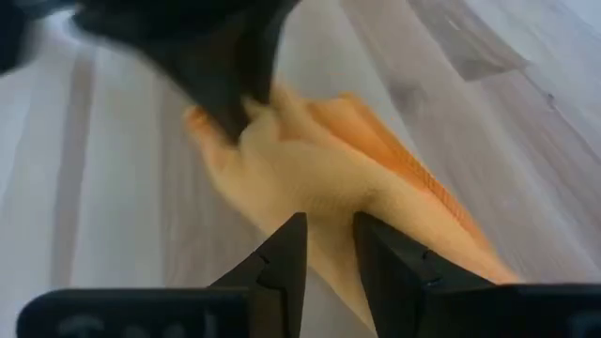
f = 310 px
[request] camera distance: the point at 406,238 less than the point at 352,83? Yes or no?
[reply] Yes.
[request] If you measured straight from the point at 415,153 to the point at 506,66 with a ruler, what would you get? In m, please.
[reply] Approx. 0.080 m.
[request] How far is the point at 199,222 away from the point at 161,277? In m, please.
[reply] Approx. 0.028 m.
[request] Would the point at 199,222 be more than 0.1 m from the camera in this shot? Yes or no?
[reply] Yes.
[request] Which one is more in the foreground, the point at 35,138 or the point at 161,277?
[reply] The point at 161,277.
[request] Does the point at 506,66 lie beyond 0.079 m of the camera? Yes or no?
[reply] Yes.
[request] From where this photo was taken, how far away is the point at 415,153? In m, please.
[reply] Approx. 0.149 m.
[request] dist the point at 352,83 to the point at 406,238? In m, please.
[reply] Approx. 0.116 m.
